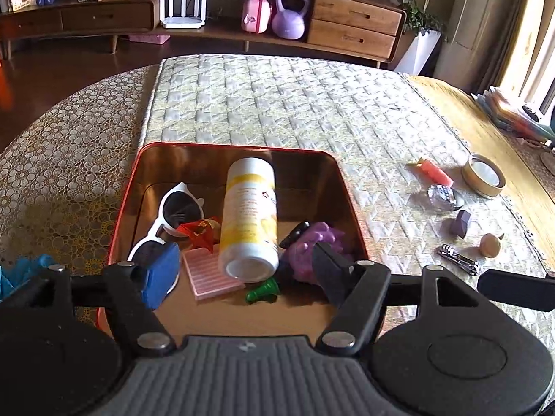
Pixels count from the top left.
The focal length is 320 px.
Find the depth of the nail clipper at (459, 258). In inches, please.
Maybe 11.0 in.
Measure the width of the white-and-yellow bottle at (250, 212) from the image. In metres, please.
Approximately 0.043 m.
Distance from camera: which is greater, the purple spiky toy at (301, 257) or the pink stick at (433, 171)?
I think the pink stick.
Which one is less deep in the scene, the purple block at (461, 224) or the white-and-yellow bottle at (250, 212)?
It's the white-and-yellow bottle.
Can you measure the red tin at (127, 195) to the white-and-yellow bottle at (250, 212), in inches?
It comes to 3.7 in.
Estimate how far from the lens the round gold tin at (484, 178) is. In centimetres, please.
Roughly 36.5 cm from the viewpoint.
